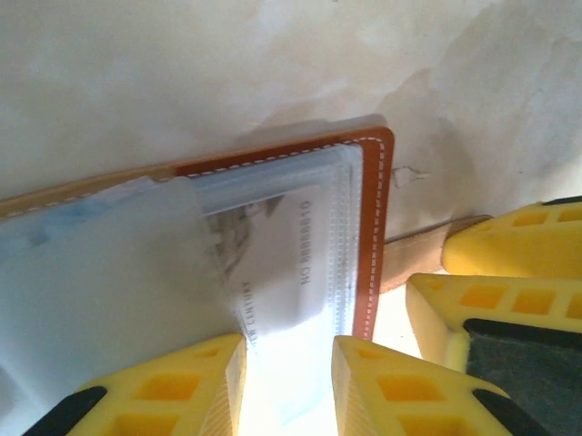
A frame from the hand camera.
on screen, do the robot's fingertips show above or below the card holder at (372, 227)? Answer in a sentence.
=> The robot's fingertips appear below the card holder at (372, 227) in the image.
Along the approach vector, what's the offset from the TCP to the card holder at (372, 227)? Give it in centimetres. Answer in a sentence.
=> The fingertips would draw level with the card holder at (372, 227) after a forward move of 2.7 centimetres.
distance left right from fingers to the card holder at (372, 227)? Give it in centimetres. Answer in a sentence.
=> To line the gripper up with the card holder at (372, 227), it needs to move 2.5 centimetres to the right.
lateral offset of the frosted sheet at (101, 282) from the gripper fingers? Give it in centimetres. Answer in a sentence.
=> The lateral offset of the frosted sheet at (101, 282) from the gripper fingertips is 3.8 centimetres to the left.
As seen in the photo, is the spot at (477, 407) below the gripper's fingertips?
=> Yes.
